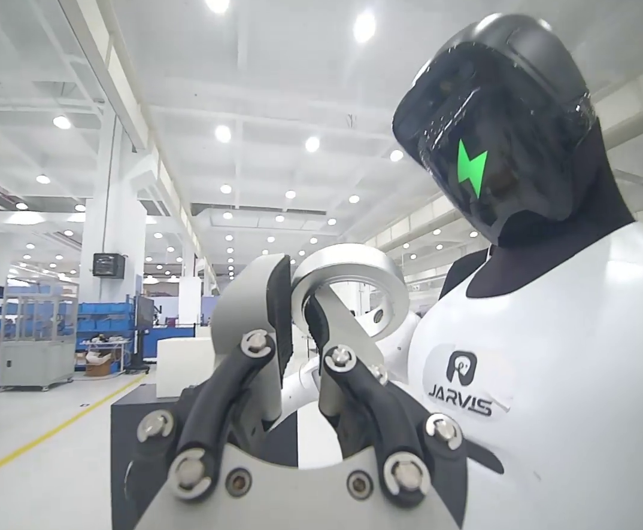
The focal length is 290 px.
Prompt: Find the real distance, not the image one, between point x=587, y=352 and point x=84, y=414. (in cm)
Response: ~494 centimeters

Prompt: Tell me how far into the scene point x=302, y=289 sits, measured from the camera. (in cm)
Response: ~13 centimeters

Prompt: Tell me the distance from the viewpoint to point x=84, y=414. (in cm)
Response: ~331 centimeters

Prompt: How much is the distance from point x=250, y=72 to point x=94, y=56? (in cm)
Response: ~211 centimeters

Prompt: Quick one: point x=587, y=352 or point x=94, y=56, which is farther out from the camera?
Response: point x=94, y=56

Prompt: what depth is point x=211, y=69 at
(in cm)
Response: ~430 centimeters

